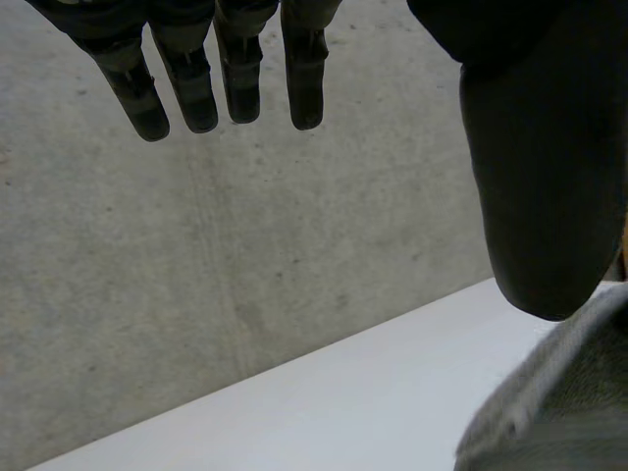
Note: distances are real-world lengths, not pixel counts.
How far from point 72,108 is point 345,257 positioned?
505 millimetres

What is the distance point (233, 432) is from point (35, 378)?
11.06 inches

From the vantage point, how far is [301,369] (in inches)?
24.89

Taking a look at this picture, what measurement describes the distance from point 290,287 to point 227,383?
0.624ft

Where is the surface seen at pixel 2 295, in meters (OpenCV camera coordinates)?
(-0.411, 0.075, 0.502)

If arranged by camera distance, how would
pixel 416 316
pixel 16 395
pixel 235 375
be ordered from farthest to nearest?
pixel 416 316
pixel 235 375
pixel 16 395

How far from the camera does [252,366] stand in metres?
0.65

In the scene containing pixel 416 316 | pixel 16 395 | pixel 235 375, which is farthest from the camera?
pixel 416 316

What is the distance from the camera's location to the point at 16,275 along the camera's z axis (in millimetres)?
509

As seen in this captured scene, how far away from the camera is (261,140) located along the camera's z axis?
0.68 metres

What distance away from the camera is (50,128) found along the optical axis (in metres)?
0.53

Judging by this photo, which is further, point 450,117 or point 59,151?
point 450,117

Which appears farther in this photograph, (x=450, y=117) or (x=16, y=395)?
(x=450, y=117)

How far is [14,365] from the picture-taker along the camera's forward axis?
50.5cm

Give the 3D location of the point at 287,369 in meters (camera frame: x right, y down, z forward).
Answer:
(-0.047, 0.219, 0.645)

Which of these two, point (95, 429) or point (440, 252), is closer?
point (95, 429)

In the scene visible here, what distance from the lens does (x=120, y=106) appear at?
1.879 ft

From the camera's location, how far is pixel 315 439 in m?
0.43

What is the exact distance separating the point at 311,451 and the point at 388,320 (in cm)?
41.2

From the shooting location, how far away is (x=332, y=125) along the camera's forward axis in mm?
742

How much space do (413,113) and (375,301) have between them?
1.363 ft

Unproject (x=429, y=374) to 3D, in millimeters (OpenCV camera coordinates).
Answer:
(163, 193, 547)

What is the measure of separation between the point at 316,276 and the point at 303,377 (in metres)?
0.19
